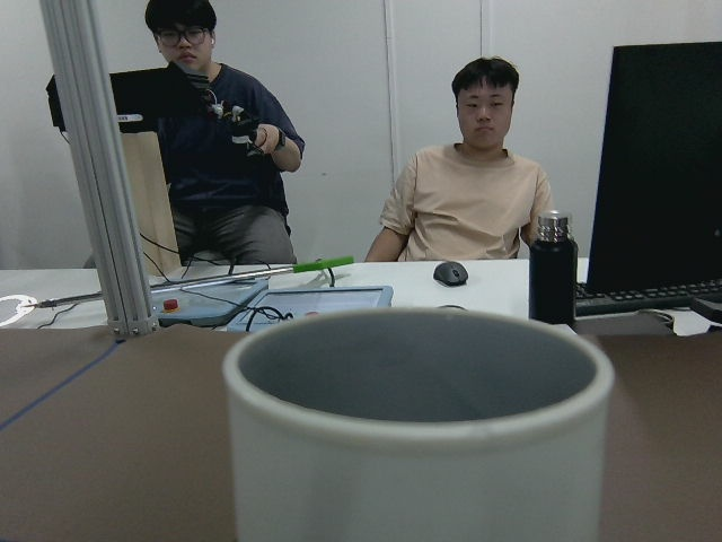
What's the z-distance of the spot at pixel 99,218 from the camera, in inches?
It's roughly 28.5 in from the lens.
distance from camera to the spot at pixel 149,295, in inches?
I'd estimate 30.5 in.
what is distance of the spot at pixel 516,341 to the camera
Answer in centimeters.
13.1 cm.
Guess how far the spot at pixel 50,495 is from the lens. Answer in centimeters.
About 45.3 cm.
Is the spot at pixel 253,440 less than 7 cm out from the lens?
no
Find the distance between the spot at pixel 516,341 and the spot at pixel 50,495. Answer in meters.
I get 0.483 m.
